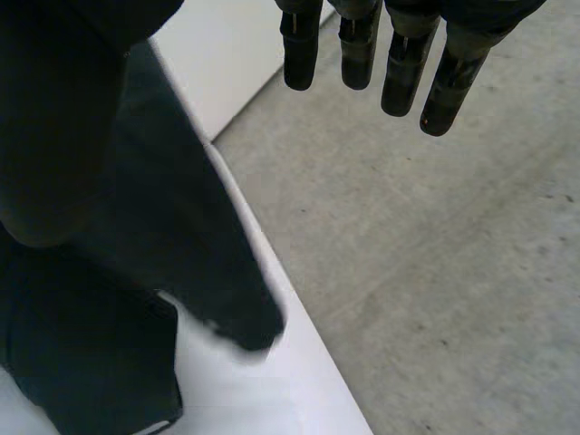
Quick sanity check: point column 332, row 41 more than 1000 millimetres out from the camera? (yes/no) no
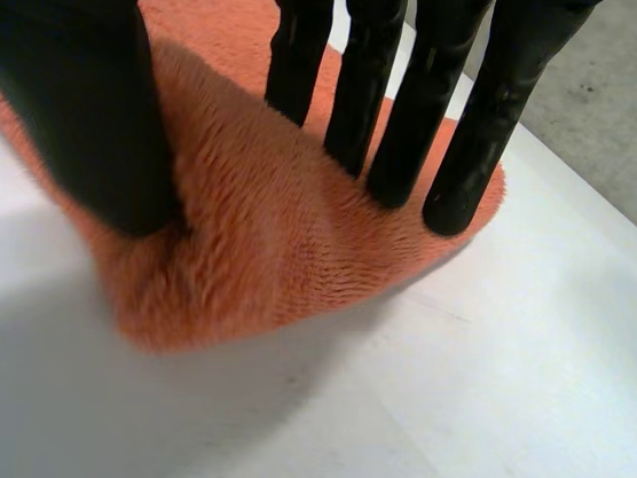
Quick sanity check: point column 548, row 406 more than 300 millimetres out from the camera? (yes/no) no
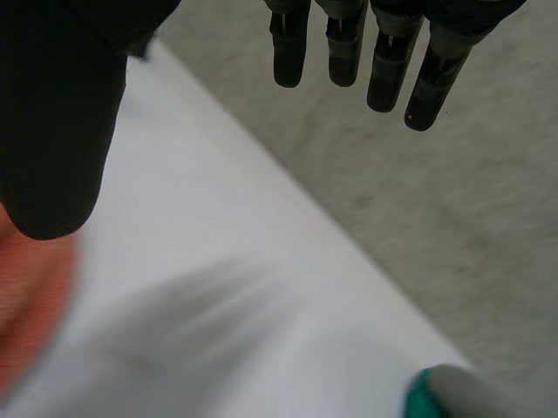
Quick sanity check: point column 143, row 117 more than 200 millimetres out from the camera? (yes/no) yes
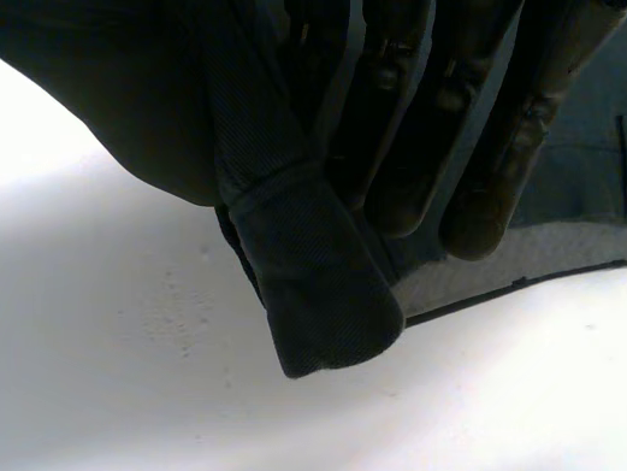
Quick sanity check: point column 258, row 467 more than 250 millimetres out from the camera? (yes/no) no
